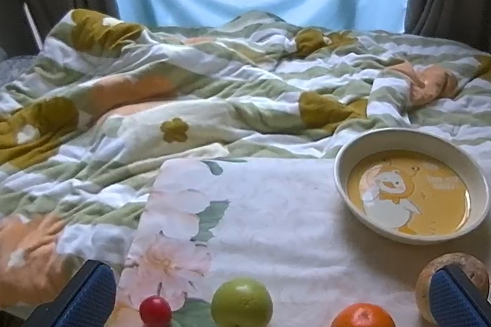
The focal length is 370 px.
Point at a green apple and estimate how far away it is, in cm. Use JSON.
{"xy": [241, 307], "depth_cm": 29.2}
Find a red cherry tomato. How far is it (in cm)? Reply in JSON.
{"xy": [155, 310], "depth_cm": 31.2}
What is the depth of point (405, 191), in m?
0.45
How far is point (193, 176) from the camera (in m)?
0.49
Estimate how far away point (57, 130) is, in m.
0.89
